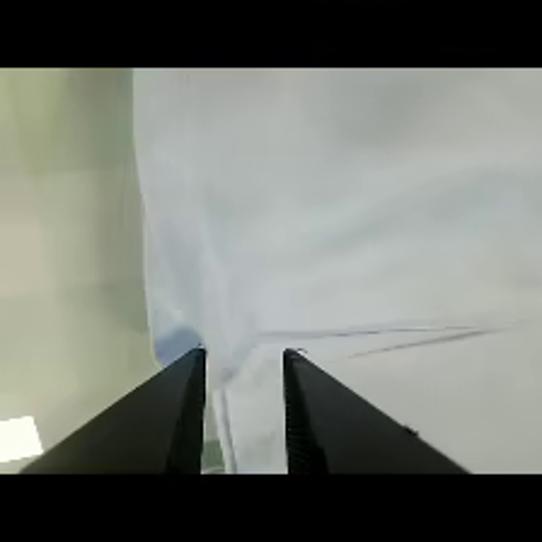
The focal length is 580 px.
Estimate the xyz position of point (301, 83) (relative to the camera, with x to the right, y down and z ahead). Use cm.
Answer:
(1.5, -6.2, 18.1)

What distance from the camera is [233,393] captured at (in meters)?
0.231

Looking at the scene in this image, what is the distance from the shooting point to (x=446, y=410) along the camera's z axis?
26.0cm

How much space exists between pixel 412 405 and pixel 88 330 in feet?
0.467

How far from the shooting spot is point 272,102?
0.182 meters

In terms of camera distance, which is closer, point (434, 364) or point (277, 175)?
point (277, 175)

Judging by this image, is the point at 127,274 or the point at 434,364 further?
the point at 434,364

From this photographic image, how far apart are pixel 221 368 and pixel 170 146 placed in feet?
0.289

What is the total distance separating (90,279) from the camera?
0.642 feet

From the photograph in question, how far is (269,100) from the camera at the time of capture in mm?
181

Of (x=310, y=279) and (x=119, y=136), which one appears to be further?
(x=310, y=279)

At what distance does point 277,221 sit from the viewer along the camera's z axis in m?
0.201

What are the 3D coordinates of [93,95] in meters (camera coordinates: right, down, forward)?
(-0.047, -0.054, 0.170)

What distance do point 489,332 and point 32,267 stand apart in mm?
183

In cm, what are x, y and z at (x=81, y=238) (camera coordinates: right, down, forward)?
(-5.6, -1.4, 18.9)

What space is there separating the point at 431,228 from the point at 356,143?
0.047 m

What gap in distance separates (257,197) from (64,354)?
88 millimetres

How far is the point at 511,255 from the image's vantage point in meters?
0.230

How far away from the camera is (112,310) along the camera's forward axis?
0.665 feet

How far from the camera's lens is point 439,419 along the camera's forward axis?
262 mm

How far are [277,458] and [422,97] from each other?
0.156m
